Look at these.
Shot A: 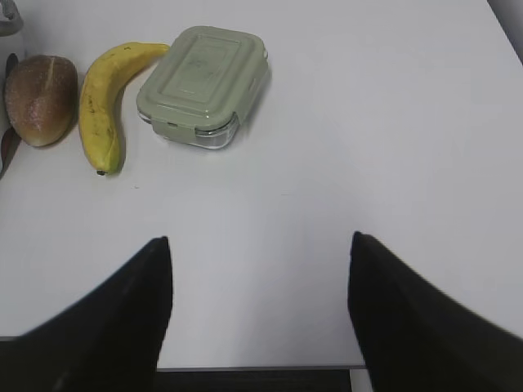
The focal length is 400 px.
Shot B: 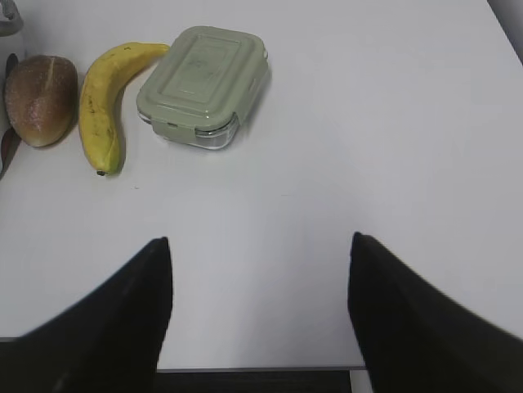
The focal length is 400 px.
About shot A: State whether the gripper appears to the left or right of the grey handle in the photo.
right

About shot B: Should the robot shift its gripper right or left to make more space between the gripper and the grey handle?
right

